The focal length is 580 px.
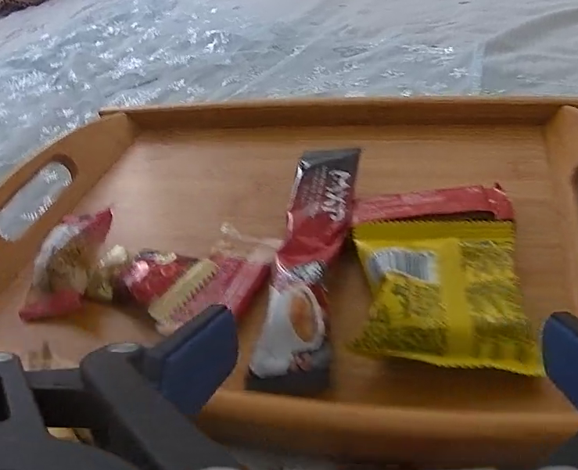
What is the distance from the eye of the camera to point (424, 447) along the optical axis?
0.180 meters

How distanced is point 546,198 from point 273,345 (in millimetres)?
164

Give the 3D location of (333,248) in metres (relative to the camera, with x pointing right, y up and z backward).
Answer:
(0.020, -0.006, -0.267)

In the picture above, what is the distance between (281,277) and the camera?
25.3 centimetres

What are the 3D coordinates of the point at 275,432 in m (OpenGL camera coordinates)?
(-0.006, -0.069, -0.196)

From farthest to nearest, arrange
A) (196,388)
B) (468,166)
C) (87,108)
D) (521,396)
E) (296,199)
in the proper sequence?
(87,108) > (468,166) > (296,199) > (521,396) > (196,388)

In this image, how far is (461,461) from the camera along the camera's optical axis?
17.9cm

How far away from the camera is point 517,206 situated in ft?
0.940

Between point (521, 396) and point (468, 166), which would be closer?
point (521, 396)

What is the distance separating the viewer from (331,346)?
0.224 meters

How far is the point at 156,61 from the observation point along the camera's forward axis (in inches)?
23.12

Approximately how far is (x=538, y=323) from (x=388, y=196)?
0.101 meters

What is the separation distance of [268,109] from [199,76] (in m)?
0.157

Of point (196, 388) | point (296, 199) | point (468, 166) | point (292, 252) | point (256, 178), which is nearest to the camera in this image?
point (196, 388)

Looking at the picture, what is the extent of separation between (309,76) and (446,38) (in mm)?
137

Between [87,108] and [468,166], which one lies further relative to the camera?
[87,108]

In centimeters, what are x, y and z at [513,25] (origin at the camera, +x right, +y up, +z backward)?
(21.2, 20.1, -50.5)

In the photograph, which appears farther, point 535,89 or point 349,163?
point 535,89

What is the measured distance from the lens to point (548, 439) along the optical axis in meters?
0.164

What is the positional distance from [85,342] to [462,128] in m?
0.259

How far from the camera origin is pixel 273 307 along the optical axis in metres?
0.242

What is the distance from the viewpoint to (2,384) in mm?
83

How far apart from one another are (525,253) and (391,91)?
0.214m
